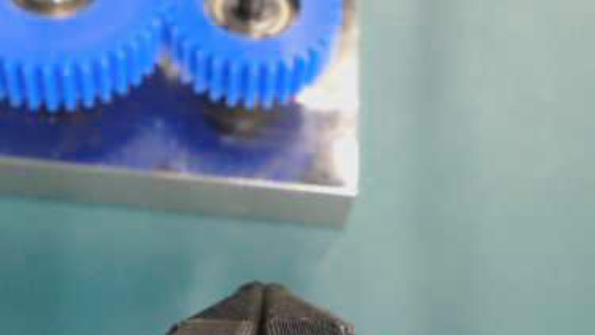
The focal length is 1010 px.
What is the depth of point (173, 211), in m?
0.340
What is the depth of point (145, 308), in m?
0.322
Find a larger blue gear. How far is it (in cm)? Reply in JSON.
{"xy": [38, 61], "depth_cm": 29.2}
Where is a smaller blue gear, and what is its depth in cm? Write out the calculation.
Position in the image: (243, 69)
Edge pixels: (169, 4), (335, 41)
Size in pixels = sqrt((335 - 169)^2 + (41 - 4)^2) = 170 px
Actual size: about 5.2 cm
Depth = focal length * actual size / size in pixels = 1010 * 5.2 / 170 = 30.9 cm
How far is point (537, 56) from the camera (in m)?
0.388
